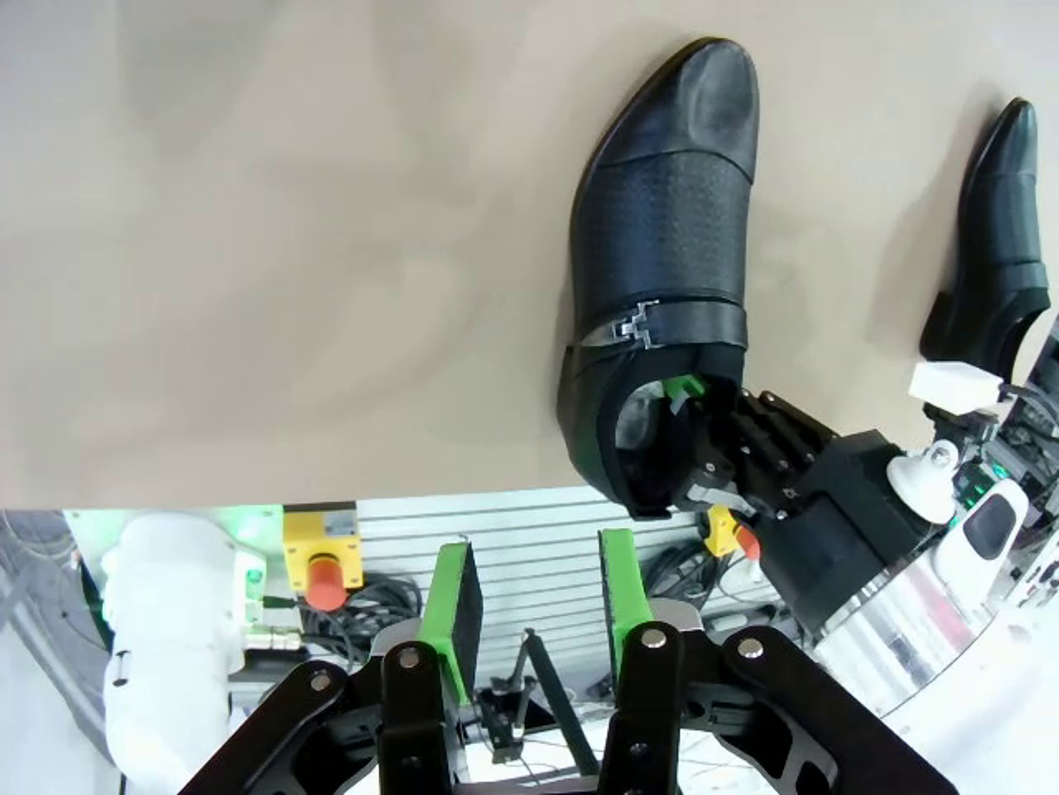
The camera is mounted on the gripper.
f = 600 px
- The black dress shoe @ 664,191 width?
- The black dress shoe @ 664,191 measures 0.096 meters across.
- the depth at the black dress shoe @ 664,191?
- In this image, the depth of the black dress shoe @ 664,191 is roughly 0.288 meters.
